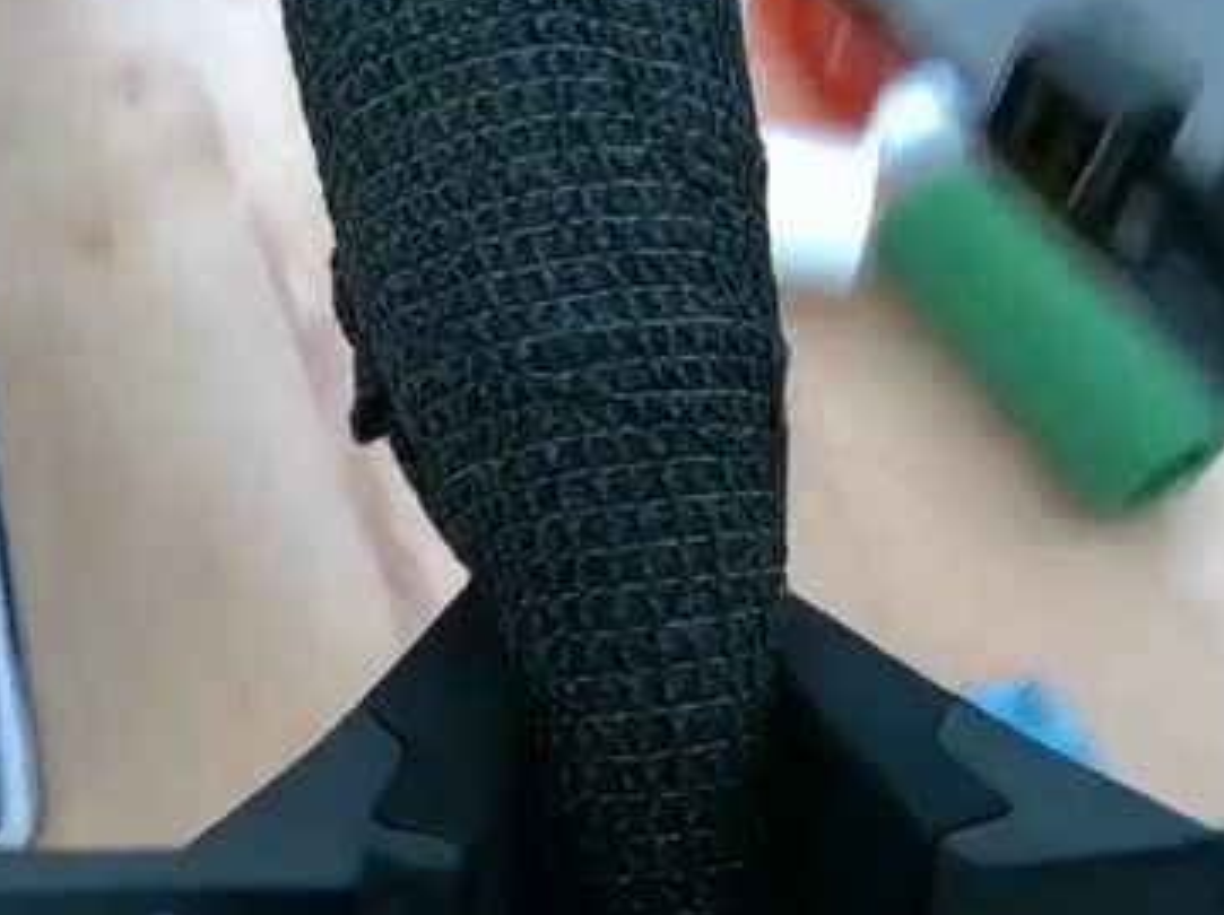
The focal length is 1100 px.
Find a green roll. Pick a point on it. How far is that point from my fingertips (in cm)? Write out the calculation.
Where the fingertips would meet: at (609, 599), depth ~ 11.0 cm
Green roll: at (1103, 398), depth ~ 26.7 cm
Ahead = object depth - fingertip depth = 26.7 - 11.0 = 15.7 cm
Right of the fingertips ~ 13.6 cm
Down from the fingertips ~ -2.1 cm
Straight-line distance = sqrt(ahead**2 + right**2 + down**2) = sqrt(15.7**2 + 13.6**2 + (-2.1)**2) = 20.9 cm
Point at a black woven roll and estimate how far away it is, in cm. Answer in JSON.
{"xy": [510, 5], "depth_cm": 7.9}
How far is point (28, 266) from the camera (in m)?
0.362
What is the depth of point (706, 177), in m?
0.083
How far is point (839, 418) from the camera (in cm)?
30.3
